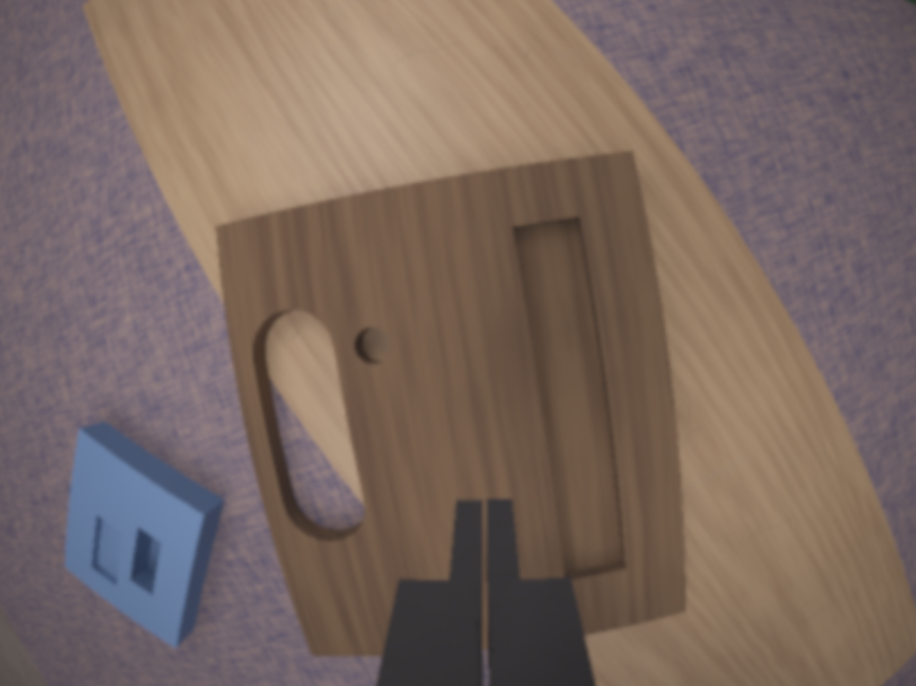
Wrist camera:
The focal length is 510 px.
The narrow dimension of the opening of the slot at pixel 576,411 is 2.7 centimetres.
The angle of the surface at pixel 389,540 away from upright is 90°.
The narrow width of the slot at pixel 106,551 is 1.9 centimetres.
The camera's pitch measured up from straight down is 6°.
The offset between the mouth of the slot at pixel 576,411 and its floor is 0.8 centimetres.
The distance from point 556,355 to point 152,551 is 23.3 centimetres.
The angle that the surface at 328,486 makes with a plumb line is 90°.
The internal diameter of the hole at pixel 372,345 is 1.5 centimetres.
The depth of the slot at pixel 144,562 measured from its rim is 1.7 centimetres.
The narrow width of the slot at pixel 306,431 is 3.7 centimetres.
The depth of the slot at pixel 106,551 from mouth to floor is 0.6 centimetres.
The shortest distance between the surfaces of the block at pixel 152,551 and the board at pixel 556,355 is 2.8 centimetres.
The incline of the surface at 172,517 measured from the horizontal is 0°.
